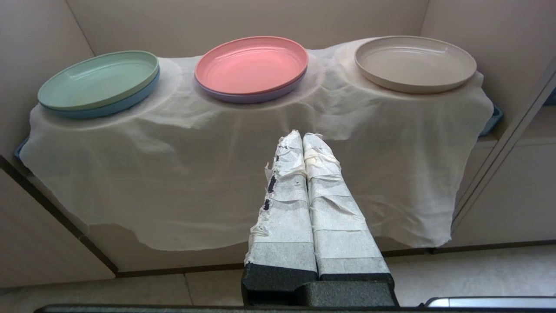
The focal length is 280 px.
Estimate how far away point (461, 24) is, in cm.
53.7
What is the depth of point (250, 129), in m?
0.426
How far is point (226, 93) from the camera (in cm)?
42.2
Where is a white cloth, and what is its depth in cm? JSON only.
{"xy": [149, 168], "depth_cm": 42.0}
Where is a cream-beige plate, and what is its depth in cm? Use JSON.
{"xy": [414, 64], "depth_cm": 49.6}
